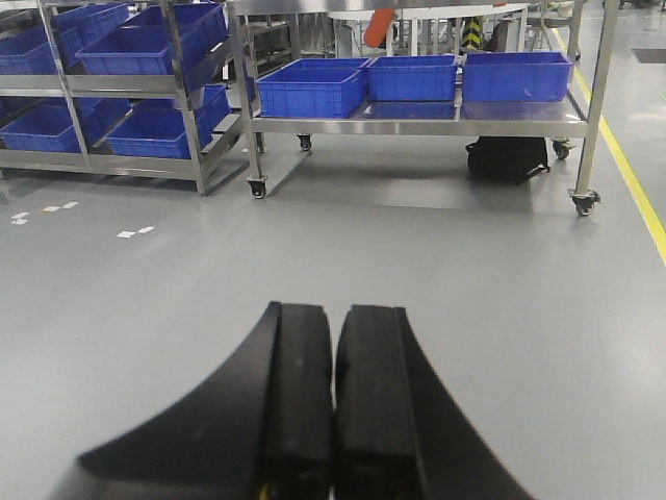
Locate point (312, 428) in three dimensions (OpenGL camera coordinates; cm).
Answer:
(-0.2, -3.3, -8.3)

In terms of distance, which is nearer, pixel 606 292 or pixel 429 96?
pixel 606 292

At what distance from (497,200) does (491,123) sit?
37.8 cm

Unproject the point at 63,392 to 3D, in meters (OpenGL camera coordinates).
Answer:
(-0.690, -0.439, -1.373)

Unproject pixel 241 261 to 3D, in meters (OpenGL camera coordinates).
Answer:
(-0.305, -0.132, -1.911)

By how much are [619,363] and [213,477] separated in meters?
1.532

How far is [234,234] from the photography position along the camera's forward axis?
2104 millimetres

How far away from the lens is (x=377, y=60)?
99.35 inches

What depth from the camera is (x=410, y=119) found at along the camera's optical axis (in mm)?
2122

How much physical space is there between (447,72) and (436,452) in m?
2.400

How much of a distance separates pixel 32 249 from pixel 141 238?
1.412 feet

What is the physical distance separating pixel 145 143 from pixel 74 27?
818mm

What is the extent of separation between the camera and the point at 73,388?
1383 millimetres

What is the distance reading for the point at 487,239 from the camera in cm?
194.4

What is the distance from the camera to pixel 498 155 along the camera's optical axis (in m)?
2.348

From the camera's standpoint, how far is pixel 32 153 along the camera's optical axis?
2.696m

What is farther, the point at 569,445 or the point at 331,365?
the point at 569,445

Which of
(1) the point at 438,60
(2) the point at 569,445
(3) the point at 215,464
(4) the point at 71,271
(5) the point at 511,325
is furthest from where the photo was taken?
(1) the point at 438,60

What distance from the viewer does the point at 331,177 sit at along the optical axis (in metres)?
2.582

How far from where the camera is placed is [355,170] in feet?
8.694

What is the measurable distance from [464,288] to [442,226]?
42.7 cm

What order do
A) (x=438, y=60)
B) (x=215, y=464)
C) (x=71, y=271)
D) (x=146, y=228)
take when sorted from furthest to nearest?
(x=438, y=60)
(x=146, y=228)
(x=71, y=271)
(x=215, y=464)

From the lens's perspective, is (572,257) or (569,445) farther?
(572,257)
